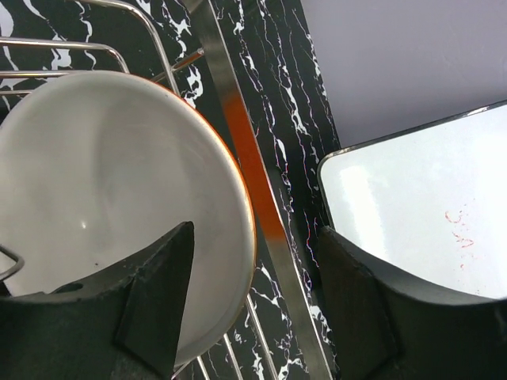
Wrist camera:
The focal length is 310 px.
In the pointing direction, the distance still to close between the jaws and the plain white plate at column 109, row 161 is 1.9 centimetres.
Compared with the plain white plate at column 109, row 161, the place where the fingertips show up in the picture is lower.
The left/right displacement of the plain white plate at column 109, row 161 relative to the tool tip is 6.4 centimetres to the left.
